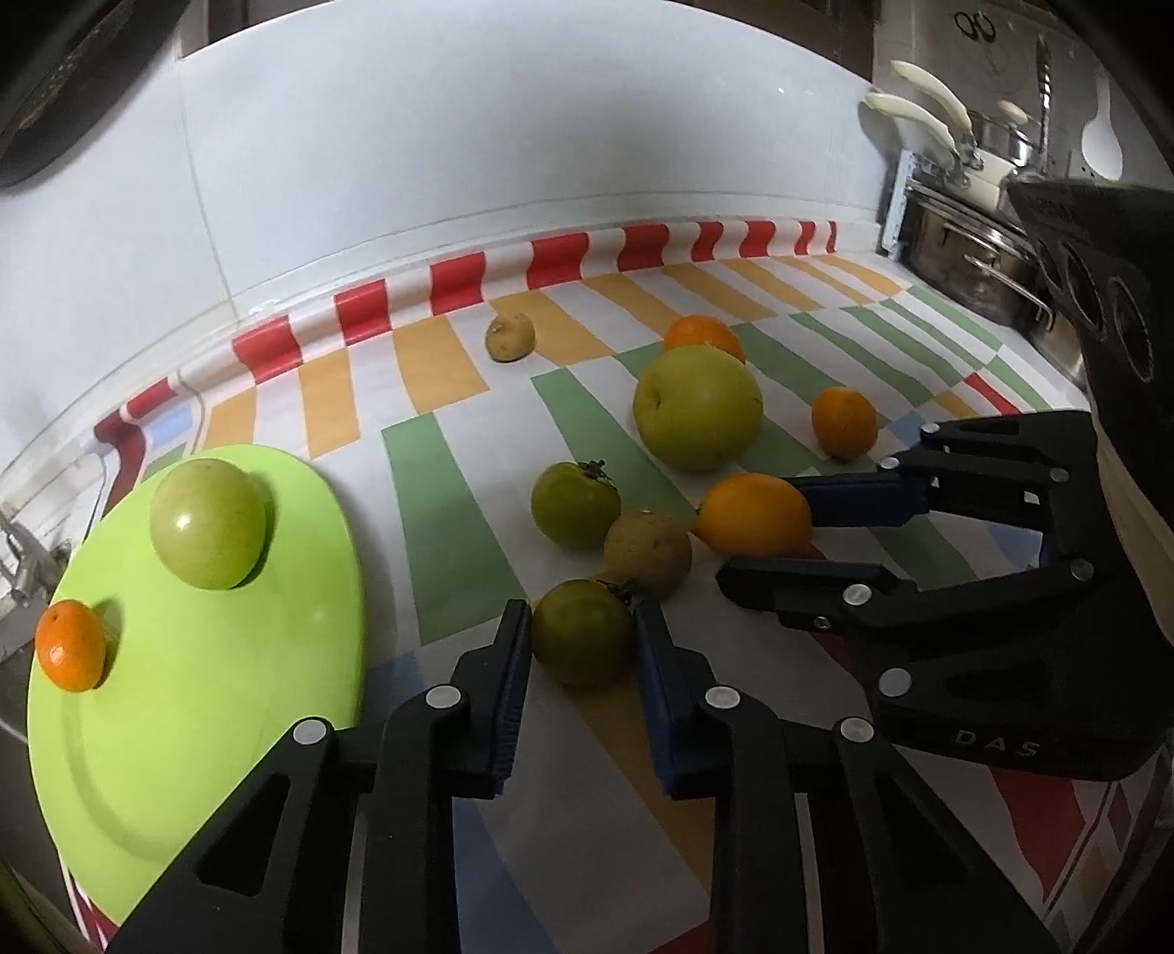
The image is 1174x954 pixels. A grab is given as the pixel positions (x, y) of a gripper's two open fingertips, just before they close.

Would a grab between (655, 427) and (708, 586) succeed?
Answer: No

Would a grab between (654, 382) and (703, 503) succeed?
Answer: Yes

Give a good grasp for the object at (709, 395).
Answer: [[591, 404], [801, 463]]

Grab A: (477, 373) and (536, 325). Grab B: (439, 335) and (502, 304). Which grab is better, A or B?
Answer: A

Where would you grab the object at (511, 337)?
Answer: [[450, 356], [571, 340]]

